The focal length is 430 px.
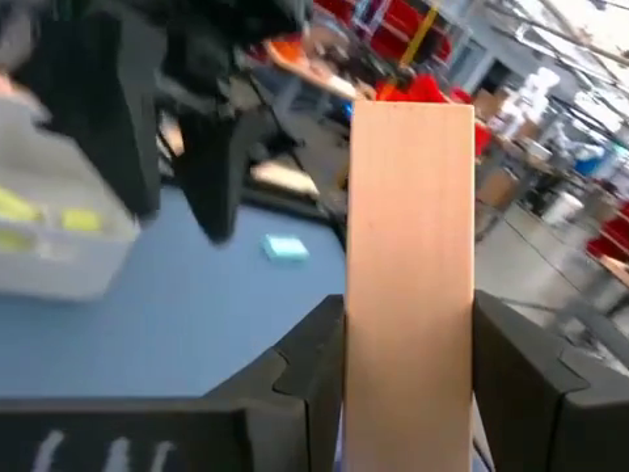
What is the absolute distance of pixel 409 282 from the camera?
9.0cm

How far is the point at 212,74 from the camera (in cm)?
22.6

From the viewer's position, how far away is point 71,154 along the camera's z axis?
0.481m

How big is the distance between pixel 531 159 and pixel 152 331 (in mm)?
3620

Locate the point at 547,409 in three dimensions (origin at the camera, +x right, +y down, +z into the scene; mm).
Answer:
(35, 26, 60)

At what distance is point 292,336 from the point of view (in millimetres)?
79

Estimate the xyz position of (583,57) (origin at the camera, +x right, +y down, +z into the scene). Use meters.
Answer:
(3.030, -2.017, 4.462)

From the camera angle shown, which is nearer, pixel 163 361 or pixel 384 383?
pixel 384 383

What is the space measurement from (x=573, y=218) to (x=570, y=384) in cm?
575.5

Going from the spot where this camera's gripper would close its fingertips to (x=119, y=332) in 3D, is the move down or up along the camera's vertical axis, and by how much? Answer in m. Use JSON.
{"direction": "down", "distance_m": 0.064}

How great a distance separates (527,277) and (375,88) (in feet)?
8.086

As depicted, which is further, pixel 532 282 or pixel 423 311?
pixel 532 282

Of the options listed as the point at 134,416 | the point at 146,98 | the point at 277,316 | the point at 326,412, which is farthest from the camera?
the point at 277,316

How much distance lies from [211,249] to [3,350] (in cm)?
24.1

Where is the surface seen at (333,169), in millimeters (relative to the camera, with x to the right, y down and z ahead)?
(163, -531, 3414)

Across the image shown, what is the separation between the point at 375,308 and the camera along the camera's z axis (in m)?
0.090

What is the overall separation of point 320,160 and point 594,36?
11.582 feet

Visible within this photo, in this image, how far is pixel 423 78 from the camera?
2707 mm

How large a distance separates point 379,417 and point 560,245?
560.7 cm

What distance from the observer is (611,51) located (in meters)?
4.292

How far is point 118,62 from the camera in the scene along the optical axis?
168mm

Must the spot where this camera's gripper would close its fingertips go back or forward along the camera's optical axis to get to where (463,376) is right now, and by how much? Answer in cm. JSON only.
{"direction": "back", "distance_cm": 2.0}

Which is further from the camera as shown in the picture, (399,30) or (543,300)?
(399,30)

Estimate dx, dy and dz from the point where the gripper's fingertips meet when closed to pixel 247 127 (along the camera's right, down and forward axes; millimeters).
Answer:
(-57, -77, 124)

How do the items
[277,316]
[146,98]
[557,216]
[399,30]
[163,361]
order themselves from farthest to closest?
[557,216], [399,30], [277,316], [163,361], [146,98]

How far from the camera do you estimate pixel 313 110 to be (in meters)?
3.347

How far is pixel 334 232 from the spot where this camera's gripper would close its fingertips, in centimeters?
63.1
